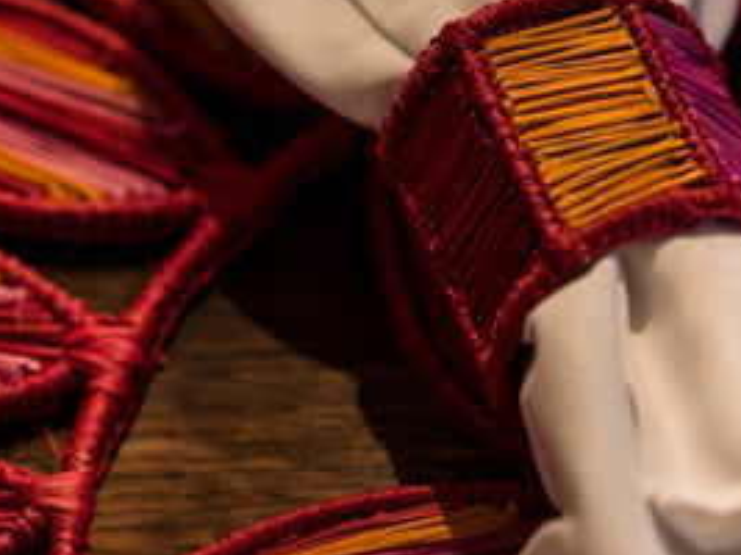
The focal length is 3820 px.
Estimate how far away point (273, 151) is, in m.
0.664
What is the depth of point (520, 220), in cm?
58.2
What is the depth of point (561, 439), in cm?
55.6
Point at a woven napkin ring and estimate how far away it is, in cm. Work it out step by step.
Location: (548, 167)
Edge pixels: (398, 317), (692, 23)
Span in the image = sqrt((692 - 398)^2 + (317 - 23)^2) = 416 px
Physical span ≈ 6.5 cm
Depth = focal length * physical span / span in the image = 3820 * 6.5 / 416 = 59.7 cm
